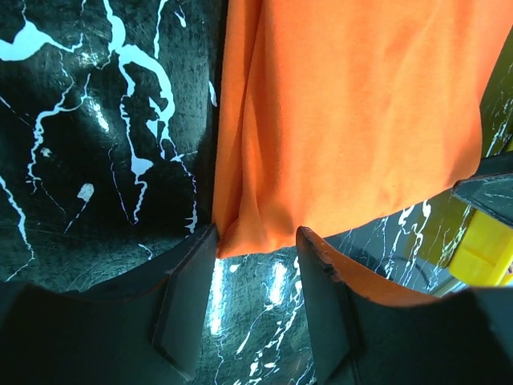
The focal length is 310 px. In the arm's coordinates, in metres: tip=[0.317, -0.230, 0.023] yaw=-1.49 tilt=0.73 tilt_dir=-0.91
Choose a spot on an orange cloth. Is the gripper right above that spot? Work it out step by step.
Orange cloth: pixel (349, 122)
Spot straight below the gripper: (253, 235)
Error right in the picture ≈ 0.060 m
Error up in the picture ≈ 0.045 m
Picture right, in the arm's axes = (cos(yaw), sin(yaw)) = (cos(-1.49), sin(-1.49)) = (0.081, -0.997)
Picture up, in the arm's axes = (-sin(yaw), cos(yaw)) = (0.997, 0.081)
Move = error right × picture right + error up × picture up = 0.060 × (0.081, -0.997) + 0.045 × (0.997, 0.081) = (0.050, -0.056) m
Target = tip + move = (0.317, -0.230) + (0.050, -0.056) = (0.367, -0.286) m
Distance to move = √(0.050² + (-0.056)²) = 0.075 m
Lined up (within 0.02 m)? 0.075 ≥ 0.02, so no
